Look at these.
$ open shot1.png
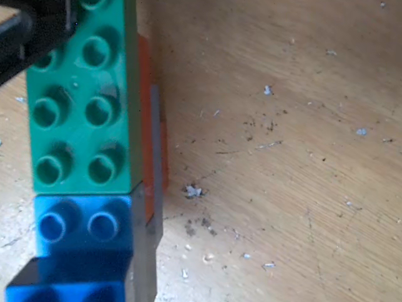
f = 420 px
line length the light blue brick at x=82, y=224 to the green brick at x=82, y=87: 3.8 centimetres
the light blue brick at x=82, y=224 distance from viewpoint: 12.5 centimetres
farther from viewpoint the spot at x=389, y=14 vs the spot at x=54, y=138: the spot at x=389, y=14
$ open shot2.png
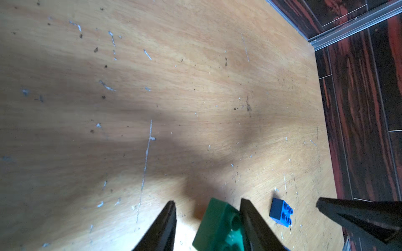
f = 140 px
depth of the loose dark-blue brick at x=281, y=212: 23.6 centimetres
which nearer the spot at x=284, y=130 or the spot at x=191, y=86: the spot at x=191, y=86
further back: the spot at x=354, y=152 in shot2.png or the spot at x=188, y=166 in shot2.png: the spot at x=354, y=152 in shot2.png
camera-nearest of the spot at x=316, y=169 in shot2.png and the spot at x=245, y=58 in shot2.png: the spot at x=245, y=58 in shot2.png
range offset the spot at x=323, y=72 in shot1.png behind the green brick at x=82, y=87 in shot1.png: 7.0 centimetres
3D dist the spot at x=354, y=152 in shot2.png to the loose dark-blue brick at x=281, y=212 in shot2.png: 51.7 centimetres
